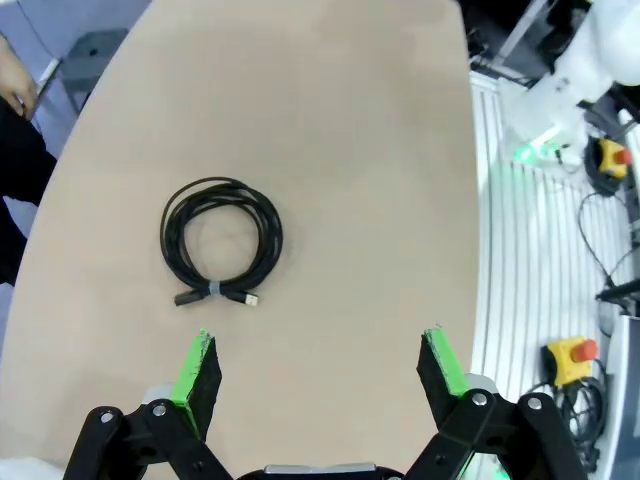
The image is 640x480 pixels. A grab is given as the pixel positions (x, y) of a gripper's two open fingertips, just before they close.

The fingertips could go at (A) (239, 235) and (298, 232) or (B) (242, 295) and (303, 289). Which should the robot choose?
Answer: A

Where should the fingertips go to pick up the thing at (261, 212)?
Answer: [[244, 226], [282, 208]]

